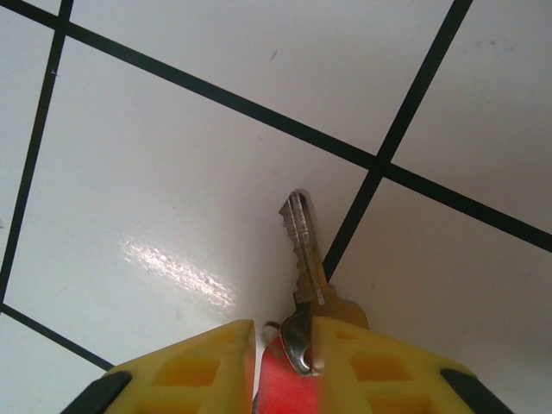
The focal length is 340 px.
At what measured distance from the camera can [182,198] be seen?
10.1cm

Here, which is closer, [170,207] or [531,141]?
[531,141]

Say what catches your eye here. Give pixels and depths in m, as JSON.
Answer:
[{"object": "red tag", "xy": [285, 383], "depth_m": 0.100}]

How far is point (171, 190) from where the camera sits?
0.102 m

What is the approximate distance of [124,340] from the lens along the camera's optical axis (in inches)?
4.55

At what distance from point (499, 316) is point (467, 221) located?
0.027 meters

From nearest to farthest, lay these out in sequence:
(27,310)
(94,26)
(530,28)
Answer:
(530,28)
(94,26)
(27,310)

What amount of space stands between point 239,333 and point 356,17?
0.267 feet

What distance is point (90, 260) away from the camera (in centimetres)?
11.2

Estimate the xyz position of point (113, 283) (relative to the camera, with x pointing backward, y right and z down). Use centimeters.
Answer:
(-11.2, -5.4, 2.4)

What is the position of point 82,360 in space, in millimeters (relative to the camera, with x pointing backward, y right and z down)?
(-121, -69, 54)

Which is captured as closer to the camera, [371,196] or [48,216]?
[371,196]

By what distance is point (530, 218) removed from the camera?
8.3cm

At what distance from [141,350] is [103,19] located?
104 mm

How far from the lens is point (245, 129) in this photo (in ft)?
0.307

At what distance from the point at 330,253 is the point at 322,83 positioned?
1.79 inches

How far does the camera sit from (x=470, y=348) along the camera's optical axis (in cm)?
9.2

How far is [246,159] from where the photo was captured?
0.095m
